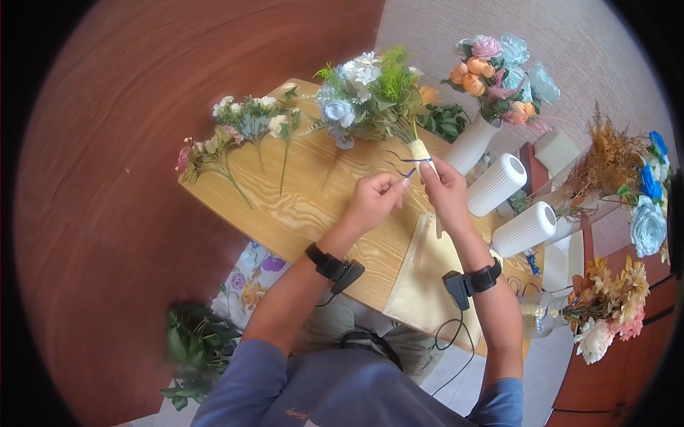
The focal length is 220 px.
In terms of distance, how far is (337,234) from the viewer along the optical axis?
1.159 feet

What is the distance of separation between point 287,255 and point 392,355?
39.4 cm

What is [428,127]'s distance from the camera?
3.964ft

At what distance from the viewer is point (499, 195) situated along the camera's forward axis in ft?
1.522

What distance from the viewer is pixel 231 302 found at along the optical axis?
100.4 centimetres

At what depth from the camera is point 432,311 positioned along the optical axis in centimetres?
44.1

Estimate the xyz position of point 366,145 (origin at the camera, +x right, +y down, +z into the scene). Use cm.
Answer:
(4.7, -23.3, 62.4)

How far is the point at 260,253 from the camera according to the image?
1.143 metres

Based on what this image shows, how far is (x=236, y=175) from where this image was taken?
52.7 cm

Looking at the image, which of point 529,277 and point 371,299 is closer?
point 371,299

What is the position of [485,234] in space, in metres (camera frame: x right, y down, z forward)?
(0.394, 0.031, 0.555)

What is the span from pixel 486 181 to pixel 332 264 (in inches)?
17.35

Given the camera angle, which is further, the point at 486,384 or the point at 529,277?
the point at 529,277

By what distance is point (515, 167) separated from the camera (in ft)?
1.330

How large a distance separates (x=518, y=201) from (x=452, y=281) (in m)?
0.423

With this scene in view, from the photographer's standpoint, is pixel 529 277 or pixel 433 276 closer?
pixel 433 276

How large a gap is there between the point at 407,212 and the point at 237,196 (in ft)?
1.425

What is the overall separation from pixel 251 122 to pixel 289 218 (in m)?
0.320

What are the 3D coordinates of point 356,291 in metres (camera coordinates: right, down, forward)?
(0.012, 0.144, 0.449)

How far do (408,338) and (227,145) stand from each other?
0.776 m

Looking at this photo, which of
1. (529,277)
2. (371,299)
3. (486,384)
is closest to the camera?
(486,384)

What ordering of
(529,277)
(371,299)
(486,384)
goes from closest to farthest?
(486,384), (371,299), (529,277)

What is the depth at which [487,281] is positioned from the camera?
28.6 cm
